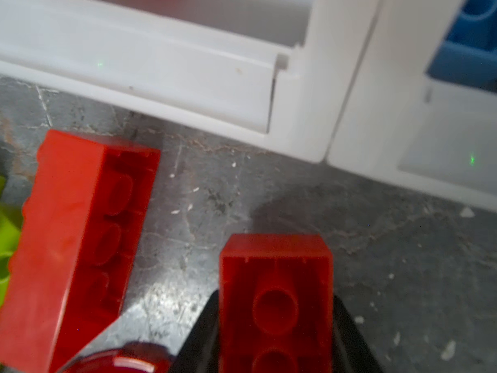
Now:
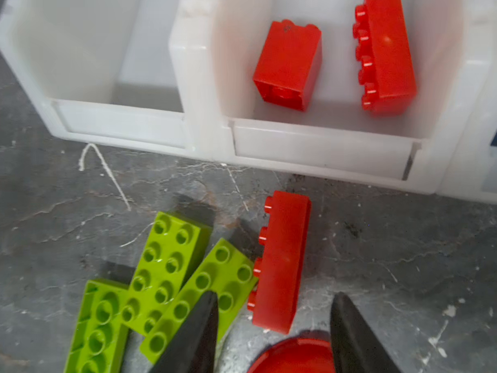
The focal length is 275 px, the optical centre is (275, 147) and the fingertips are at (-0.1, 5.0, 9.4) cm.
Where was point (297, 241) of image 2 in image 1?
[77, 223]
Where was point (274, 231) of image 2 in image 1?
[39, 202]
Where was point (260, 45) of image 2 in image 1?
out of view
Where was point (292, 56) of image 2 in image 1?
out of view
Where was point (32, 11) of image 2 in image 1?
out of view
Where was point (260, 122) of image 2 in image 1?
out of view
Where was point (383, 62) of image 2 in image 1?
out of view
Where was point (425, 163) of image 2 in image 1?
[297, 101]
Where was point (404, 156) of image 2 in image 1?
[263, 83]
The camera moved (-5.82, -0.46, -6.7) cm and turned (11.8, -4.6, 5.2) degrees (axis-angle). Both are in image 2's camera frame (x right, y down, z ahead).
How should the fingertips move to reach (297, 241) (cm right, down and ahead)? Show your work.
Match in image 1: (77, 223)
Lens distortion: small
Without the rotation = (77, 223) rotated by (-11.8, 4.6, -5.2) degrees = (104, 300)
Disparity in x = 104 - 297 = -193 px
Pixels from centre = 104 - 275 = -171 px
Depth = (focal length * move right - pixels from centre * move ahead) / disparity = (275 * (-5.82) - (-171) * (-6.7)) / (-193) = (-1600.5 - 1145.7) / (-193) = -2746.2 / (-193) = 14.2 cm
Right of the camera ~ 1.1 cm
Down from the camera ~ 4.6 cm
Offset = (right, down, depth) - fingertips = (1.1, 4.6, 14.2) - (-0.1, 5.0, 9.4) = (1.2, -0.4, 4.8) cm
Between the fingers? no
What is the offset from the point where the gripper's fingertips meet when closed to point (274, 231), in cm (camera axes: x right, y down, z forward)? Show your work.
Match in image 1: (39, 202)
Lens distortion: small
Without the rotation = (39, 202) rotated by (-11.8, 4.6, -5.2) degrees = (68, 280)
Disparity in x = 68 - 274 = -206 px
Pixels from centre = 68 - 275 = -207 px
Depth = (focal length * move right - pixels from centre * move ahead) / disparity = (275 * (-5.82) - (-207) * (-6.7)) / (-206) = (-1600.5 - 1386.9) / (-206) = -2987.4 / (-206) = 14.5 cm
Right of the camera ~ -0.1 cm
Down from the camera ~ 4.1 cm
Offset = (right, down, depth) - fingertips = (-0.1, 4.1, 14.5) - (-0.1, 5.0, 9.4) = (0.0, -0.9, 5.1) cm
Between the fingers? no
